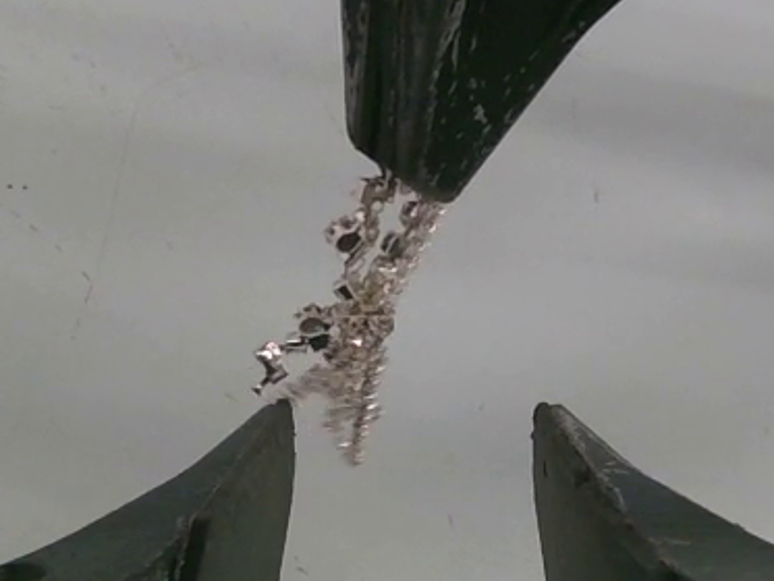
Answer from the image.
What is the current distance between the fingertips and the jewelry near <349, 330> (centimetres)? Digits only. 3.9
